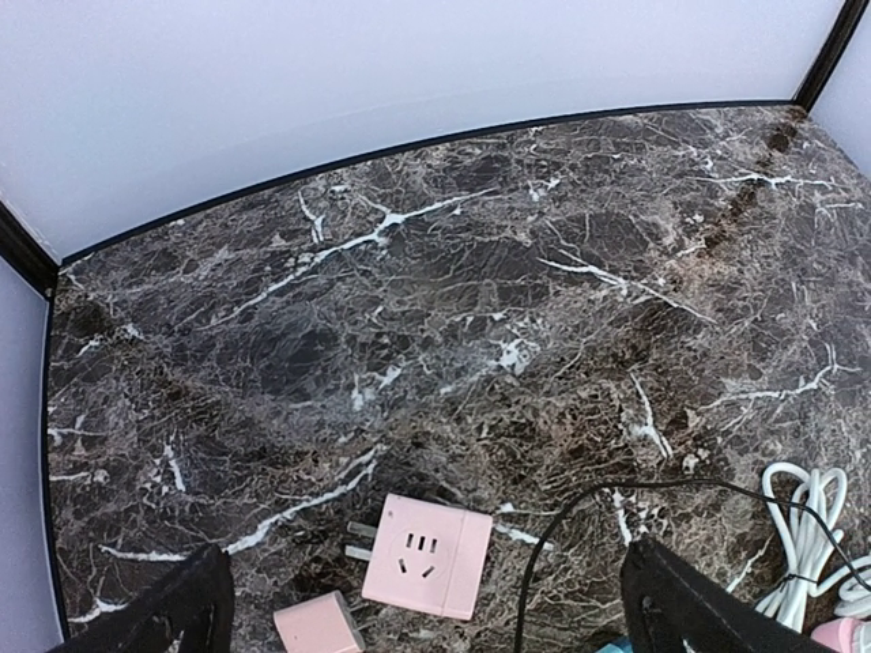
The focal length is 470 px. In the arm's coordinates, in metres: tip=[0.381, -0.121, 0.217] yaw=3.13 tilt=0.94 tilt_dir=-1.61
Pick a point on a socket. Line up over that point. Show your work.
Socket: pixel (430, 547)
Where the gripper would land: (426, 575)
Gap right in the picture ~ 0.003 m
Gap up in the picture ~ 0.015 m
Picture right, in the arm's axes = (cos(yaw), sin(yaw)) = (cos(3.13), sin(3.13)) = (-1.000, 0.012)
Picture up, in the arm's axes = (-sin(yaw), cos(yaw)) = (-0.012, -1.000)
Move = gap right * picture right + gap up * picture up = 0.003 * (-1.000, 0.012) + 0.015 * (-0.012, -1.000) = (-0.003, -0.015) m
Target = tip + move = (0.381, -0.121) + (-0.003, -0.015) = (0.378, -0.136) m
Length of the move = sqrt((-0.003)**2 + (-0.015)**2) = 0.015 m
Lined up before moving (within 0.02 m)? 0.015 < 0.02, so yes
